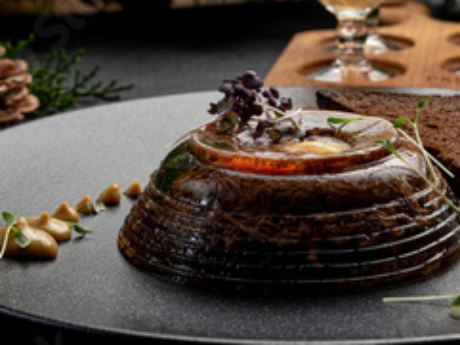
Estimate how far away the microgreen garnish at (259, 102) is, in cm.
63.6
